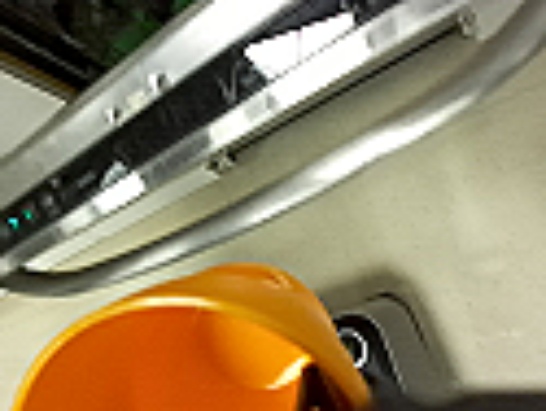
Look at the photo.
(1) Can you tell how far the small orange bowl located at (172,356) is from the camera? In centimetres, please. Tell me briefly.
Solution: About 15.9 centimeters from the camera.
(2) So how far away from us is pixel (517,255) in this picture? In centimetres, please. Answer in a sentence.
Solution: I'd say 74.5 centimeters.
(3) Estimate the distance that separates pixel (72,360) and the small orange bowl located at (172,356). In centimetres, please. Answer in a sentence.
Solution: It's about 4.1 centimeters.
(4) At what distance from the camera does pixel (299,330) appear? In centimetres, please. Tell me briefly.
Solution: Somewhere near 11.0 centimeters.
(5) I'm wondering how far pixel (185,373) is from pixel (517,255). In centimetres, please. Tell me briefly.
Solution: About 76.7 centimeters.
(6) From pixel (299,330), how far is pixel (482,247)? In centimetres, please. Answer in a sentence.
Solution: That's roughly 78.1 centimeters.
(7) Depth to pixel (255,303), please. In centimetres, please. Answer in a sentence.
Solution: It's 11.2 centimeters away.
